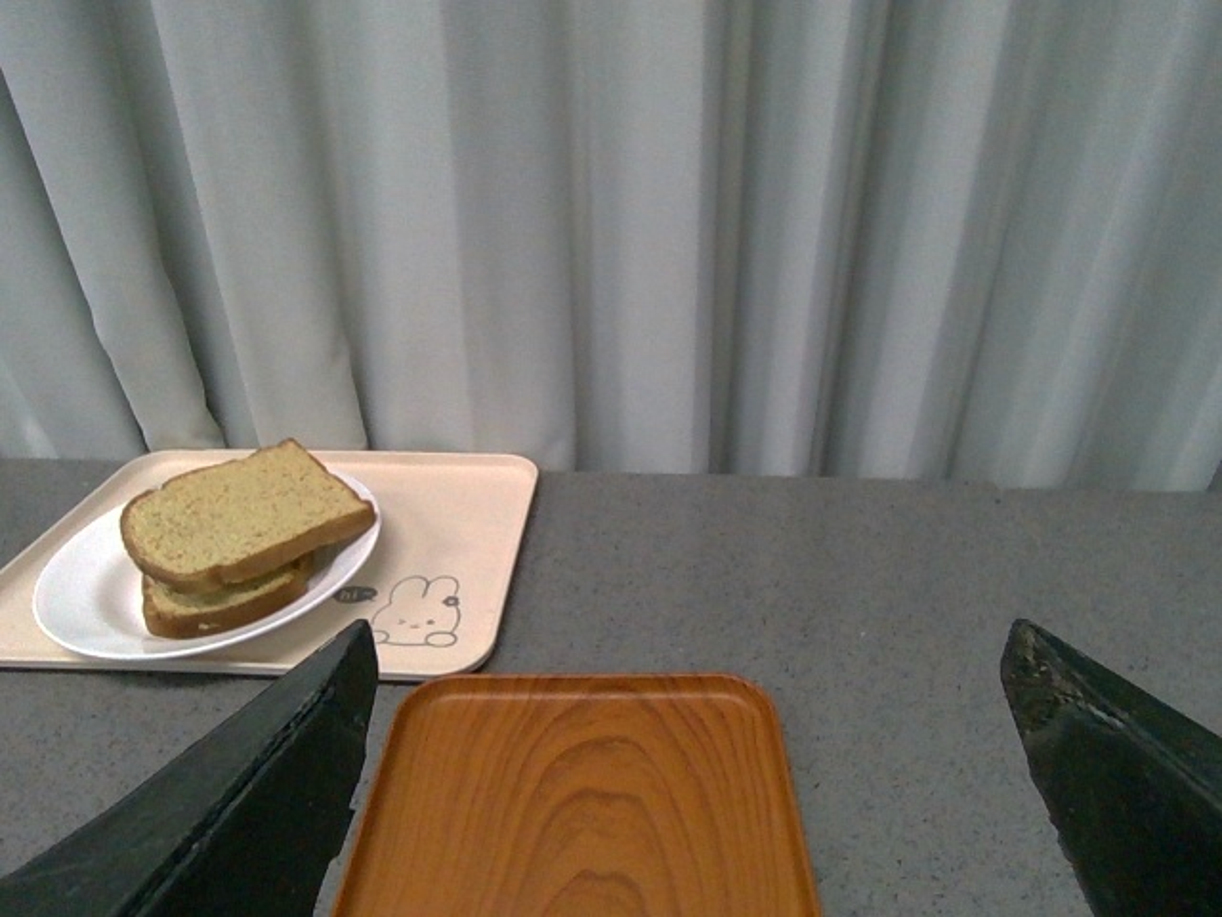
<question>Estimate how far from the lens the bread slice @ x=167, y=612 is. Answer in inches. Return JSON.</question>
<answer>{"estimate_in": 18.4}</answer>
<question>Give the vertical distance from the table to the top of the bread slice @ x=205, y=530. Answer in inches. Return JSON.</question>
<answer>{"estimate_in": 3.1}</answer>
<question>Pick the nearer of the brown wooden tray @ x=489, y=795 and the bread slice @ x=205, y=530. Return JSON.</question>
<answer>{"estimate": "brown wooden tray"}</answer>
